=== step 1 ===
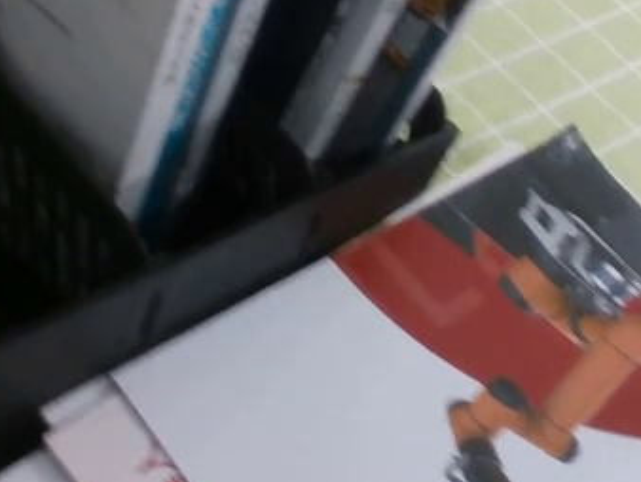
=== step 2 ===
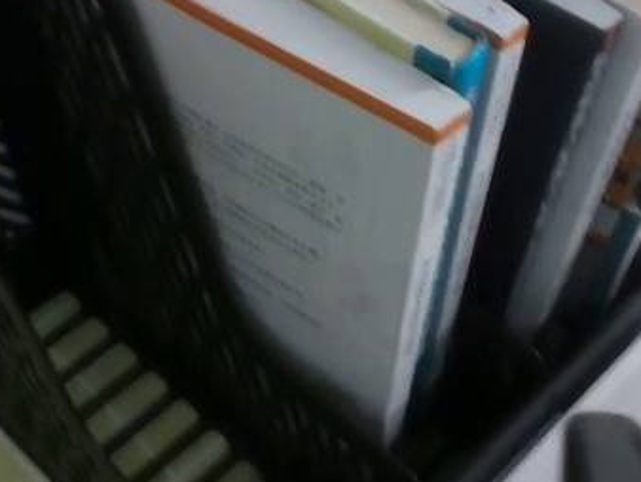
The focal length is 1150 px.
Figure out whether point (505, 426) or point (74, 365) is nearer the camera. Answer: Between point (74, 365) and point (505, 426), the one more in the foreground is point (505, 426).
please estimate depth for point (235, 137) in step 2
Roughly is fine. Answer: The camera sees point (235, 137) in step 2 at a depth of 42 centimetres.
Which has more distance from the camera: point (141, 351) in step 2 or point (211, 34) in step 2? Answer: Looking at point (211, 34) in step 2 and point (141, 351) in step 2, the one further back is point (141, 351) in step 2.
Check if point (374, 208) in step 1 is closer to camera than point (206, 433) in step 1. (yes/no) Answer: No
